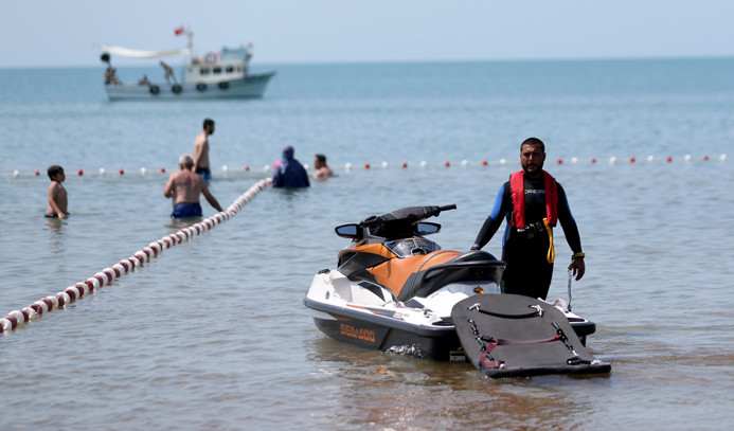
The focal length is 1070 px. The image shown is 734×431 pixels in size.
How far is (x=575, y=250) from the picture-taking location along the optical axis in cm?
905

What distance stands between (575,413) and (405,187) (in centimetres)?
1751

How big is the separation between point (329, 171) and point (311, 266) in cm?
1240

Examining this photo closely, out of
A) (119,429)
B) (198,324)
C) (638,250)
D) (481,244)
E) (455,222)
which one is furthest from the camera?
(455,222)

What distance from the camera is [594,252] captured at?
14.8m

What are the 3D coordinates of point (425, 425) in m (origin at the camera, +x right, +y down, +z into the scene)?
(0.39, 1.41, 7.22)

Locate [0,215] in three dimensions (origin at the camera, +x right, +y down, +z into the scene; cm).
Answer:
(-681, 0, 1992)

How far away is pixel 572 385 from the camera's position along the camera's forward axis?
312 inches

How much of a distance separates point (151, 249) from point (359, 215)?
564 cm

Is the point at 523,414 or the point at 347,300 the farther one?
the point at 347,300

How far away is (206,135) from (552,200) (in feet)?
46.5

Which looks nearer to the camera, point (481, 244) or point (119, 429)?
point (119, 429)

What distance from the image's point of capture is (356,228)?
955cm

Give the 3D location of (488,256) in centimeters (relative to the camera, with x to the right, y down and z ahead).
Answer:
(96, 32, 842)

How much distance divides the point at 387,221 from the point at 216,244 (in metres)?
7.30

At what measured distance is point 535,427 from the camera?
7.13 meters

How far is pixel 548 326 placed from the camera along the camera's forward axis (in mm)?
8039

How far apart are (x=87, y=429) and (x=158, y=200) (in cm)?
1514

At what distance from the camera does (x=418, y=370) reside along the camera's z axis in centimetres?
848

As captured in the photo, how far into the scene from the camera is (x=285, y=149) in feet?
75.2

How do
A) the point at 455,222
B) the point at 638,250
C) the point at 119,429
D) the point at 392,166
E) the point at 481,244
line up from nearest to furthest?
the point at 119,429, the point at 481,244, the point at 638,250, the point at 455,222, the point at 392,166

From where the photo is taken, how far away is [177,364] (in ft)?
29.6

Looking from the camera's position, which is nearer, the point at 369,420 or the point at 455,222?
the point at 369,420
